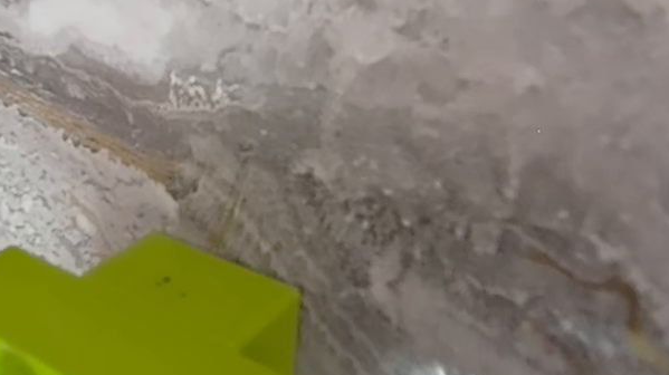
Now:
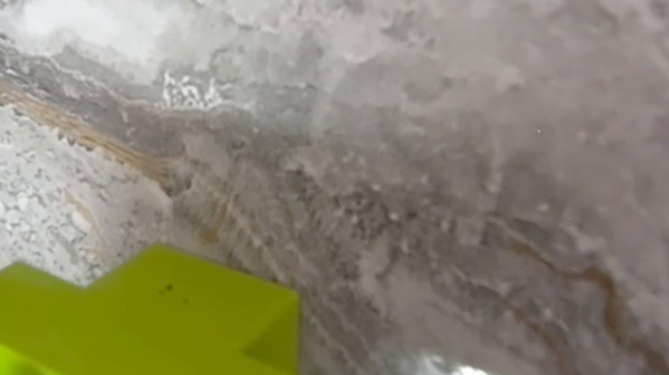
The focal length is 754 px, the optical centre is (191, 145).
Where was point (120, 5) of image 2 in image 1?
[125, 3]
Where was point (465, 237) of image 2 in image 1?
[480, 244]
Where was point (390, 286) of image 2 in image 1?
[402, 294]
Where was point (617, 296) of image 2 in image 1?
[640, 307]
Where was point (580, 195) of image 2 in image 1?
[601, 202]
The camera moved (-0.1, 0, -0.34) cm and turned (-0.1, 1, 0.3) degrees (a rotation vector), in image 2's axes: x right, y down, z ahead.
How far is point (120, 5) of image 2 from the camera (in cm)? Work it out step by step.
In image 1: (125, 3)
Lens distortion: small, but non-square pixels can throw off triangulation
Estimated depth ≈ 13.3 cm
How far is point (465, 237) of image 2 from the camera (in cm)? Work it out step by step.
In image 1: (480, 244)
Lens distortion: small
With the camera's turn undone = (480, 244) rotated by (0.1, -1, -0.3) degrees = (465, 241)
Disparity in y = 241 − 237 = 4 px, too small to triangulate
Estimated depth ≈ 10.8 cm
